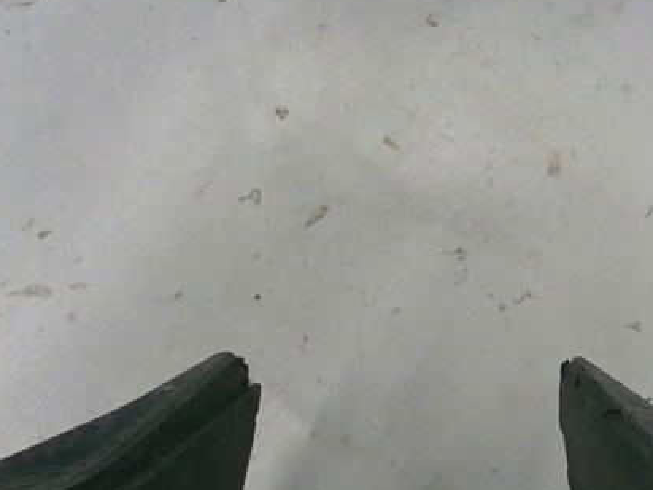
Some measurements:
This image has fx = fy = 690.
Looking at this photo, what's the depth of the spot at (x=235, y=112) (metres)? 0.271 m.
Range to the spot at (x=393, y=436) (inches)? 8.9 in.
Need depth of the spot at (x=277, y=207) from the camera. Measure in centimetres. 25.7 cm.
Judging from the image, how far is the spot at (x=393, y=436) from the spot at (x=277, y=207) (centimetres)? 9.2 cm.
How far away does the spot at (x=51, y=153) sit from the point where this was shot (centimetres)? 26.2 cm.
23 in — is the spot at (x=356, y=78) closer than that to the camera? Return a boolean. True
